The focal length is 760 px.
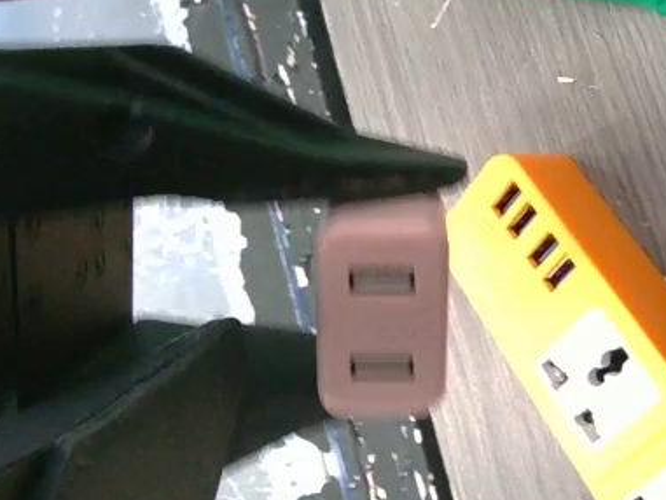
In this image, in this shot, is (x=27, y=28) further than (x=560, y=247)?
Yes

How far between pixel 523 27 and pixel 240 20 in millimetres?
198

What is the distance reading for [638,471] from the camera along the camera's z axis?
0.677ft

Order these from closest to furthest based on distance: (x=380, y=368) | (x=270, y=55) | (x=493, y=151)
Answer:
1. (x=380, y=368)
2. (x=493, y=151)
3. (x=270, y=55)

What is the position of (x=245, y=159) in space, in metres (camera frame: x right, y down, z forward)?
(-0.015, -0.016, 0.140)

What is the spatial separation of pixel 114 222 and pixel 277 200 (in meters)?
0.054

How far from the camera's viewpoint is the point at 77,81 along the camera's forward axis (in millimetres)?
127

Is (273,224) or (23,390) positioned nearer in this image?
(23,390)

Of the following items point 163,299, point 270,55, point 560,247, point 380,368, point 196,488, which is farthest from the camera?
point 163,299

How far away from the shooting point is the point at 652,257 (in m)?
0.231

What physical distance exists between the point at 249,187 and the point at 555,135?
0.504 ft

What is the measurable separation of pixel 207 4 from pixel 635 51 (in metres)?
0.283

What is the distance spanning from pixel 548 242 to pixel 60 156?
0.155 metres

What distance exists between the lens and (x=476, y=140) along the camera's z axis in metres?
0.290

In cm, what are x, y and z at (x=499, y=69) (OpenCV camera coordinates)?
(6.3, -6.8, 27.9)

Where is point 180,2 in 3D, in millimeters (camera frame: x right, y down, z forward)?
(-88, -148, 472)

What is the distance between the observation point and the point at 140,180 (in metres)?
0.130

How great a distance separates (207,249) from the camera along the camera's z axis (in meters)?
0.465

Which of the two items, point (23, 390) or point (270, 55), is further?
point (270, 55)

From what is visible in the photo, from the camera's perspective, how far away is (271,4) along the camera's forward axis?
0.398m

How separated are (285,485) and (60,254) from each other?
0.925ft

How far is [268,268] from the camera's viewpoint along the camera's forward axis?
41.1 centimetres

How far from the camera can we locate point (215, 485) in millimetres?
140
